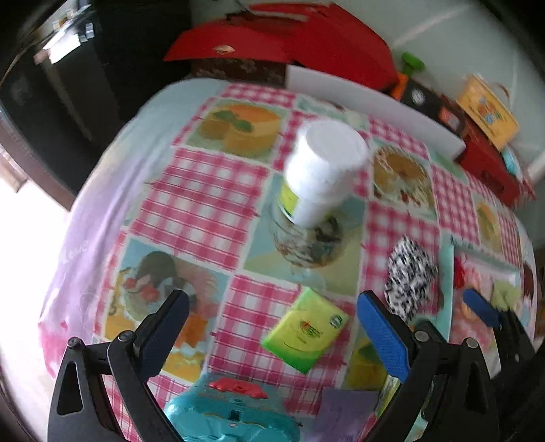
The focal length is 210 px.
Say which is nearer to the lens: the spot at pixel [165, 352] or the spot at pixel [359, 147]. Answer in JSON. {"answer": "spot at pixel [165, 352]"}
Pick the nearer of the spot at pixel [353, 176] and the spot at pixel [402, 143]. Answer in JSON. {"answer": "spot at pixel [353, 176]"}
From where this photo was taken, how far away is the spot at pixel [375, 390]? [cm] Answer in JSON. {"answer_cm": 15.2}
